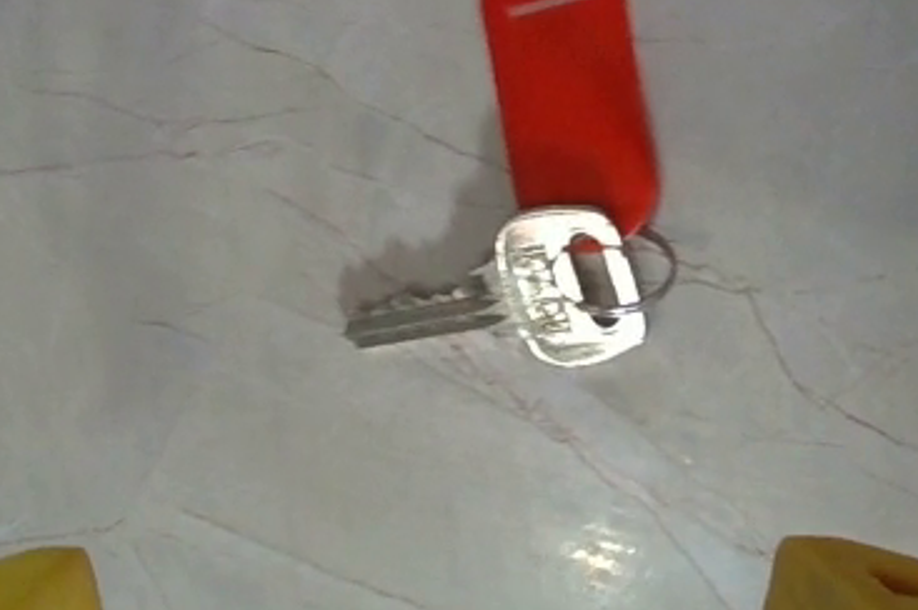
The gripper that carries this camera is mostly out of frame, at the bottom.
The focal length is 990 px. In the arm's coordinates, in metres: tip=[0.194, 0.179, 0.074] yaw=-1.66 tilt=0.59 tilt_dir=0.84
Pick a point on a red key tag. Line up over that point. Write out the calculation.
Red key tag: pixel (556, 13)
Going straight down, the gripper lands at: (630, 413)
Gap right in the image ≈ -0.010 m
Gap up in the image ≈ 0.060 m
Image right, in the arm's axes = (cos(yaw), sin(yaw)) = (cos(-1.66), sin(-1.66)) = (-0.089, -0.996)
Image up, in the arm's axes = (-sin(yaw), cos(yaw)) = (0.996, -0.089)
Move = gap right · image right + gap up · image up = -0.010 · (-0.089, -0.996) + 0.060 · (0.996, -0.089) = (0.061, 0.005) m
Target = tip + move = (0.194, 0.179) + (0.061, 0.005) = (0.255, 0.184) m
Distance to move = √(0.061² + 0.005²) = 0.061 m
Already lined up (within 0.02 m)? 0.061 ≥ 0.02, so no
